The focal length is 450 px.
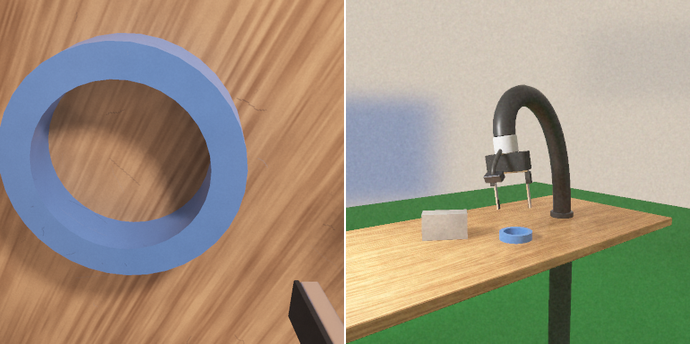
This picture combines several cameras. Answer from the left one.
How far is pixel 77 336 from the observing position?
25.5 centimetres

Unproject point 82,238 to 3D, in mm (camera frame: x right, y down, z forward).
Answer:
(-40, 30, 198)

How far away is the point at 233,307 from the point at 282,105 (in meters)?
0.11

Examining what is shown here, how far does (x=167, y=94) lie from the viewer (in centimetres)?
16.9

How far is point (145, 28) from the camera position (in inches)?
7.22

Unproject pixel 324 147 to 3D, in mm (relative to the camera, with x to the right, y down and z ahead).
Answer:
(65, -11, 198)

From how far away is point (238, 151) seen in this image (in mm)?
176

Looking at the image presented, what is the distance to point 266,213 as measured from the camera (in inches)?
8.39

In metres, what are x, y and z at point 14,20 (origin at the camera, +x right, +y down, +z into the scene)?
(-0.067, -0.064, 0.185)

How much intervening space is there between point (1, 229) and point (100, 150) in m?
0.07

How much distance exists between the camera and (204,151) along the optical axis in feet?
0.67

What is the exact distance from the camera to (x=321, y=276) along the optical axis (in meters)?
0.23

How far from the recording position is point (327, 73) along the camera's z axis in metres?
0.19

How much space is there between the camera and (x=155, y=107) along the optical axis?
0.644 feet
